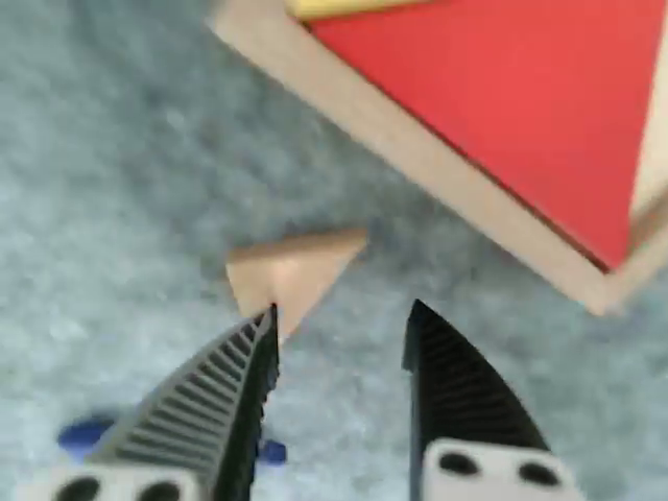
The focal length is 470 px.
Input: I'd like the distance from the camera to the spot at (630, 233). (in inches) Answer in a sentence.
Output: The range from the camera to the spot at (630, 233) is 4.6 in.
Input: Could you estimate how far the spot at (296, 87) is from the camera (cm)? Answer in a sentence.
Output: The distance between the lens and the spot at (296, 87) is 8.9 cm.
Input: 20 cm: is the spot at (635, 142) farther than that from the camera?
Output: No.
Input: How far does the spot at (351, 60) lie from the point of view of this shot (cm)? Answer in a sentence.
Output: Seen from the camera, the spot at (351, 60) lies at a depth of 8.5 cm.
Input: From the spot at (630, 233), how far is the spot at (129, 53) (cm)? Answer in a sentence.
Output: The real-world distance between the spot at (630, 233) and the spot at (129, 53) is approximately 12.0 cm.
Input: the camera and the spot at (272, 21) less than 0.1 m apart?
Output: Yes.
